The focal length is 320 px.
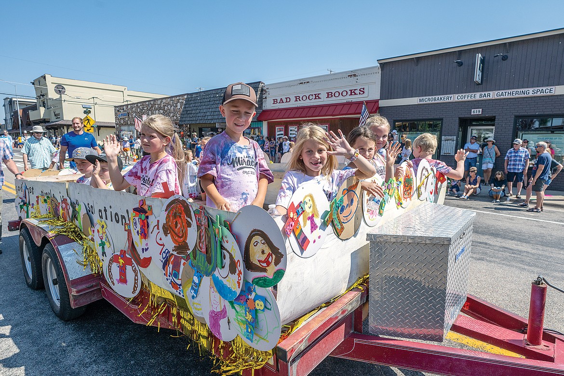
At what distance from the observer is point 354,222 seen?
6.70 feet

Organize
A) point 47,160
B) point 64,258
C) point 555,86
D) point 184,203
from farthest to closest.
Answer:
point 555,86
point 47,160
point 64,258
point 184,203

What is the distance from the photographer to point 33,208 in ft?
12.8

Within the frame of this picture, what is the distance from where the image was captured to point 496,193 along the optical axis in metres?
9.13

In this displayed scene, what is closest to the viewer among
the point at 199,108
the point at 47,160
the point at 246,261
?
the point at 246,261

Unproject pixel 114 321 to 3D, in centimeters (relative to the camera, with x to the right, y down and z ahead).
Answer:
(-161, 128, 311)

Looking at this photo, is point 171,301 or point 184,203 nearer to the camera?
point 184,203

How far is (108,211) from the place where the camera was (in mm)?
2518

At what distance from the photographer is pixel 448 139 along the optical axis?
13.0 metres

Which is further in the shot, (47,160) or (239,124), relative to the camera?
(47,160)

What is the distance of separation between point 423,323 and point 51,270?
3402mm

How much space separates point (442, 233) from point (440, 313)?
460 millimetres

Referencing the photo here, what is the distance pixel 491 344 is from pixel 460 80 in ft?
42.1

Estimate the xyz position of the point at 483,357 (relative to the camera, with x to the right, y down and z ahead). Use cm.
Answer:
(105, 88, 169)

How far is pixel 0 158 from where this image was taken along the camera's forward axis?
6.26 meters

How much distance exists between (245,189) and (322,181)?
0.60m

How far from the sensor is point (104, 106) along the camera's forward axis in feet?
169

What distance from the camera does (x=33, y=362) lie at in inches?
99.7

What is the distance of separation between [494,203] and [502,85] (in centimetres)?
539

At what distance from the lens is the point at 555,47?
10641mm

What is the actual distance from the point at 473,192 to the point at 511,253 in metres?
5.91

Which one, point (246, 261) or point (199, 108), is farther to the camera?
point (199, 108)

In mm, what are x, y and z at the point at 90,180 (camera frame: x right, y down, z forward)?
(-1995, -83, 3369)
